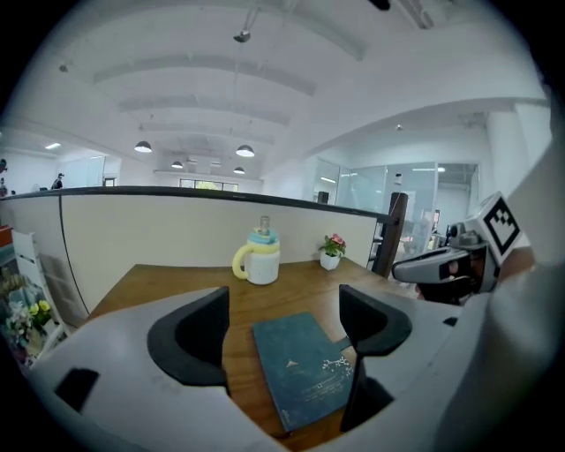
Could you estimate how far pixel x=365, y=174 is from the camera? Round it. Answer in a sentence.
It's 3.4 m away.

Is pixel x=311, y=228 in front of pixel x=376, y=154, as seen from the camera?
Yep

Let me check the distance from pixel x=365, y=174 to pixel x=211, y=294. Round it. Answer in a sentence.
I'd say 4.3 m.

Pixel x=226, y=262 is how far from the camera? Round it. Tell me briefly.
Depth: 0.5 m.

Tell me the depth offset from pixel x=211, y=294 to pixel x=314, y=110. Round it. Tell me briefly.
Estimated 2.4 m.

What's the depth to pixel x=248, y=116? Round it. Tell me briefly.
Roughly 3.2 m.

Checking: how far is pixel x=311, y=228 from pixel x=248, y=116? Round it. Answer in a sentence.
I get 4.3 m.

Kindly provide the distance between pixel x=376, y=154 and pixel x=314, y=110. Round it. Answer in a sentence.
I get 2.0 m.

